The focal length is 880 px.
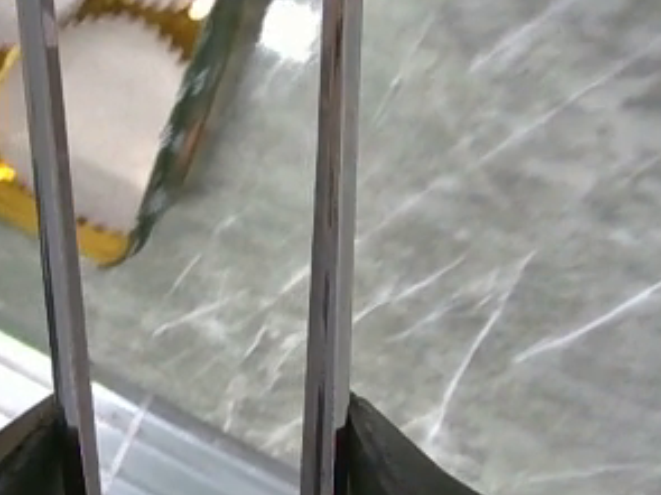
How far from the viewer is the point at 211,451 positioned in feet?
1.340

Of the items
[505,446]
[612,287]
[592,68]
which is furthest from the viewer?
[505,446]

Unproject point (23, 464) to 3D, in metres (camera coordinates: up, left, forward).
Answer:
(-0.027, 0.039, 0.106)

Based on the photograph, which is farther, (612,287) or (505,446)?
(505,446)

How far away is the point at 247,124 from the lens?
33.8cm

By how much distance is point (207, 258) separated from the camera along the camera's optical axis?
1.199 feet

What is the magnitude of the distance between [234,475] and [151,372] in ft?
0.212

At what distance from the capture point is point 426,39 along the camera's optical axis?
31.4 centimetres

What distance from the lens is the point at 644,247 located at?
0.333m

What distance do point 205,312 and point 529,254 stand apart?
136 millimetres

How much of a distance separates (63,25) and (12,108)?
4.3cm

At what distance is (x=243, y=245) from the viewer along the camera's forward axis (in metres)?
0.360

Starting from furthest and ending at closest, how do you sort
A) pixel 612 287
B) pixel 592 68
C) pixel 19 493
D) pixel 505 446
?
pixel 505 446
pixel 612 287
pixel 592 68
pixel 19 493

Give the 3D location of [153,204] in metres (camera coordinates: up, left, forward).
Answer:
(0.015, 0.062, 0.305)

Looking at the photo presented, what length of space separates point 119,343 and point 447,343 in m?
0.145

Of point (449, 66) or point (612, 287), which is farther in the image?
point (612, 287)

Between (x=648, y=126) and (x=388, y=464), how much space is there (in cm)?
23.8

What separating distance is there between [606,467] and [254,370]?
6.04 inches

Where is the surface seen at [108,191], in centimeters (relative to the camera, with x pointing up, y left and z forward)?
(2.2, 8.8, 34.4)

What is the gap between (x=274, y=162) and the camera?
1.123 ft

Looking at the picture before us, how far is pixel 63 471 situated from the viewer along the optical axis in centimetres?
12.7

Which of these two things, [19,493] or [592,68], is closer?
[19,493]

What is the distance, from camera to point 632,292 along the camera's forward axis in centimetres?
34.1
